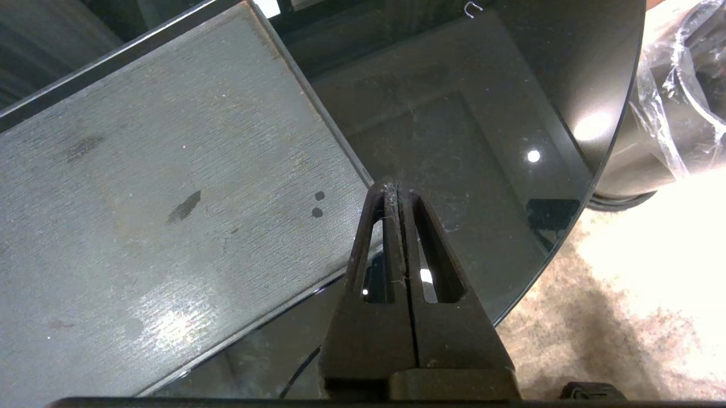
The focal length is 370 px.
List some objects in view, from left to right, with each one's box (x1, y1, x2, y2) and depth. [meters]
- gray rectangular tray: [0, 2, 366, 406]; 0.276 m
- clear plastic bag: [630, 0, 726, 180]; 0.437 m

